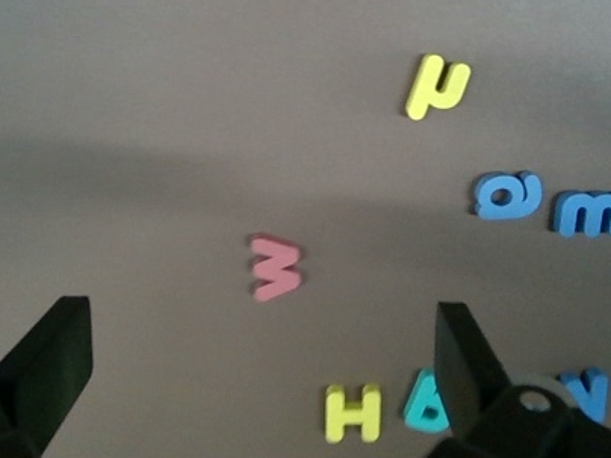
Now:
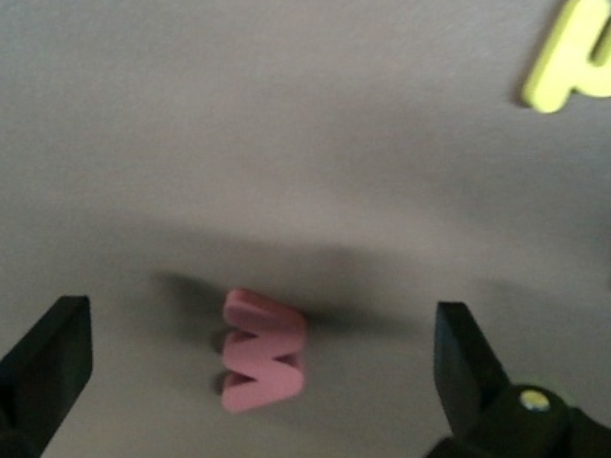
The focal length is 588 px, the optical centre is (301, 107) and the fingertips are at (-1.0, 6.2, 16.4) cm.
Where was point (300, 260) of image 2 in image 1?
[289, 208]
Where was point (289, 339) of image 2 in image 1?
[290, 256]
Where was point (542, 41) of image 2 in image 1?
[410, 80]
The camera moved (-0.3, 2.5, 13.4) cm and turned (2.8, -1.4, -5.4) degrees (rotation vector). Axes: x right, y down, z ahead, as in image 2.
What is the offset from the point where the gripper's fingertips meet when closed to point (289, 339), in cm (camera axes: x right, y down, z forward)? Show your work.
Match in image 1: (290, 256)
Lens distortion: small
Without the rotation = (290, 256) rotated by (-2.8, 1.4, 5.4) degrees = (289, 286)
Parallax in y = 286 - 339 = -53 px
Pixels from centre = 286 - 107 = 179 px
Depth = (focal length * move down - pixels from centre * move ahead) / parallax = (588 * 2.5 - 179 * 13.4) / (-53) = (1470 - 2398.6) / (-53) = -928.6 / (-53) = 17.5 cm
Right of the camera = (x - centre x) * depth / focal length = (289 - 301) * 17.5 / 588 = -0.4 cm
Down from the camera = (y - centre y) * depth / focal length = (339 - 107) * 17.5 / 588 = 6.9 cm
From the fingertips = (right, down, depth) - fingertips = (-0.4, 6.9, 17.5) - (-1.0, 6.2, 16.4) = (0.6, 0.7, 1.1) cm
Between the fingers? maybe
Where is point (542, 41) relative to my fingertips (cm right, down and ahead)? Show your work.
Match in image 1: (410, 80)
Lens distortion: small
Without the rotation = (410, 80) rotated by (-2.8, 1.4, 5.4) degrees = (426, 120)
Parallax in x = 426 - 542 = -116 px
Pixels from centre = 426 - 301 = 125 px
Depth = (focal length * move right - pixels from centre * move ahead) / parallax = (588 * (-0.3) - 125 * 13.4) / (-116) = (-176.4 - 1675) / (-116) = -1851.4 / (-116) = 16.0 cm
Right of the camera = (x - centre x) * depth / focal length = (542 - 301) * 16.0 / 588 = 6.6 cm
Down from the camera = (y - centre y) * depth / focal length = (41 - 107) * 16.0 / 588 = -1.8 cm
From the fingertips = (right, down, depth) - fingertips = (6.6, -1.8, 16.0) - (-1.0, 6.2, 16.4) = (7.6, -8.0, -0.4) cm
Between the fingers? no
